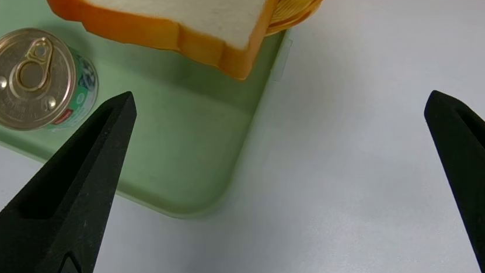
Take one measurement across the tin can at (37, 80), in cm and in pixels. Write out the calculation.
True size ≈ 6.4 cm
Opposite edges: (37, 128), (38, 29)
Apparent size = √((38 − 37)² + (128 − 29)²) = 99 px
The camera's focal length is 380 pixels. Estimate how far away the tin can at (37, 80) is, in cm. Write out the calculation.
Distance from the camera = focal length × true size ÷ apparent size = 380 × 6.4 ÷ 99 = 24.6 cm
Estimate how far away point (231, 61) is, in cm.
18.2
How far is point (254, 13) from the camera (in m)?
0.19
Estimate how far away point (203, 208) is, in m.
0.26
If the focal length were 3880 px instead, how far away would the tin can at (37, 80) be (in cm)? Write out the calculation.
Distance from the camera = focal length × true size ÷ apparent size = 3880 × 6.4 ÷ 99 = 250.8 cm
